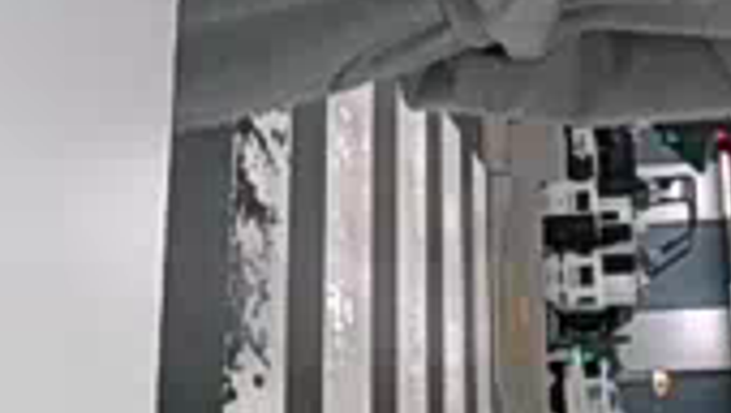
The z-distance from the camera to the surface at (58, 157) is 0.558 meters.
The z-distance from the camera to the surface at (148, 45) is 0.656 meters.
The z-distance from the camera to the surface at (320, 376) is 3.173 meters.
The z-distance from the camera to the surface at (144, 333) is 0.627 meters.
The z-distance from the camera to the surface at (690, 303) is 10.508 meters.
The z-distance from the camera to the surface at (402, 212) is 4.308 meters.
